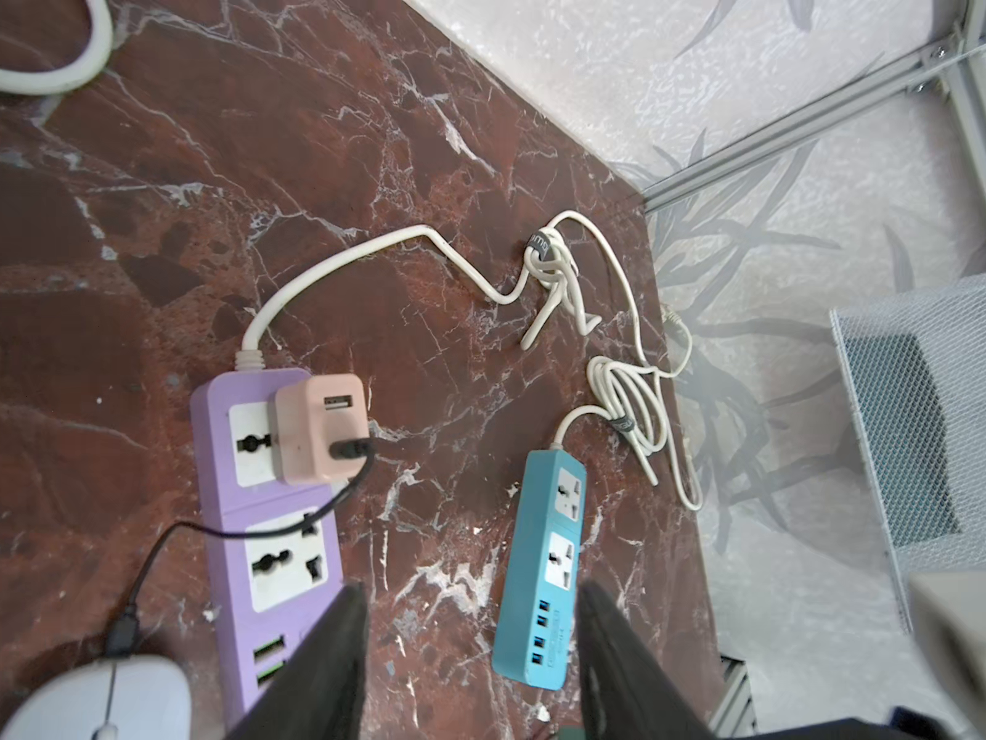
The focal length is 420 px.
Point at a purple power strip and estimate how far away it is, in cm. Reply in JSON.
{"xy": [238, 507], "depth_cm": 17.9}
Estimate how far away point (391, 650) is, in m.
0.247
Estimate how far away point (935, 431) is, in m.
0.465
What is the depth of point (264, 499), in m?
0.186
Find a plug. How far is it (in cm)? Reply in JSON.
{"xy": [321, 417], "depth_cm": 16.5}
